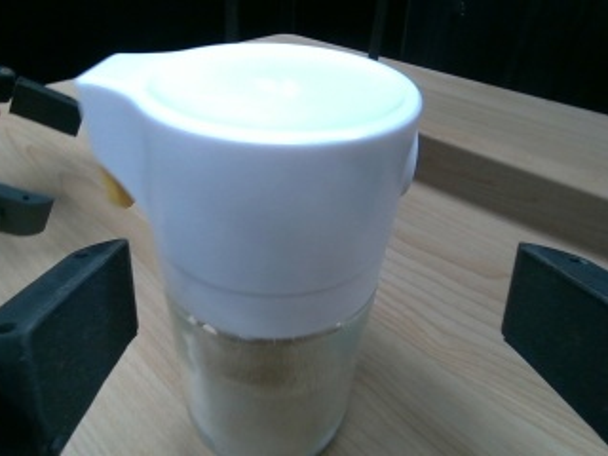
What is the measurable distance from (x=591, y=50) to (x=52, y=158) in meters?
1.603

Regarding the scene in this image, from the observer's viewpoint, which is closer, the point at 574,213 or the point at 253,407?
the point at 253,407

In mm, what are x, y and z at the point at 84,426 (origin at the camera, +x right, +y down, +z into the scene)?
(-54, 49, 99)

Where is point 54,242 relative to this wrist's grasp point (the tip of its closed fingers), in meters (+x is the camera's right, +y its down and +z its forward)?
(-0.097, -0.001, 0.038)

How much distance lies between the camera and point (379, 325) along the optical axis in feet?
0.441

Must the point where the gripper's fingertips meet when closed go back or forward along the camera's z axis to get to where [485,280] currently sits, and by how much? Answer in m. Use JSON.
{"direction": "forward", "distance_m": 0.042}

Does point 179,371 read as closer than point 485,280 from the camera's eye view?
Yes

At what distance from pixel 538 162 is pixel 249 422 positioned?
0.213 metres

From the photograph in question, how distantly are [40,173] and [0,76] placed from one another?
0.149ft

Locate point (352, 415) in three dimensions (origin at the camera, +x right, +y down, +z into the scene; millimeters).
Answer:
(13, 49, 110)

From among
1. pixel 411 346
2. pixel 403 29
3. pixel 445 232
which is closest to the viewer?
pixel 411 346

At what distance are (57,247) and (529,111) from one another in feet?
0.983

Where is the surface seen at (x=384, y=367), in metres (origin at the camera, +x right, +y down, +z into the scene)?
(0.023, 0.041, 0.122)

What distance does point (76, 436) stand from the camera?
3.79 inches

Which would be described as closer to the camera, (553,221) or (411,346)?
(411,346)

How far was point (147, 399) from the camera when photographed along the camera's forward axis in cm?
10.6

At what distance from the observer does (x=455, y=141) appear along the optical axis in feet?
0.799

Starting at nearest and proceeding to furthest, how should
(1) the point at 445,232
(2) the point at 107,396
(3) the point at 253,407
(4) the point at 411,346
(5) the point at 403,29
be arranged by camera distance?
(3) the point at 253,407 → (2) the point at 107,396 → (4) the point at 411,346 → (1) the point at 445,232 → (5) the point at 403,29

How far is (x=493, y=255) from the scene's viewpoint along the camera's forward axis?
0.542 ft

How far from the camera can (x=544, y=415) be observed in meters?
0.115

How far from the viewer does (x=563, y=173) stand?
220 mm

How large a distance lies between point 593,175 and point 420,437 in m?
0.184

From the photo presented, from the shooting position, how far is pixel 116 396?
4.16 inches

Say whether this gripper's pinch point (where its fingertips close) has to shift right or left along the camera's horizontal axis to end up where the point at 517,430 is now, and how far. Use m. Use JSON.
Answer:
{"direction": "right", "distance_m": 0.053}

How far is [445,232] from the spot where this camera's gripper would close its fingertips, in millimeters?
84

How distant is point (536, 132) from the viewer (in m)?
0.263

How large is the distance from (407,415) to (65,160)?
189 mm
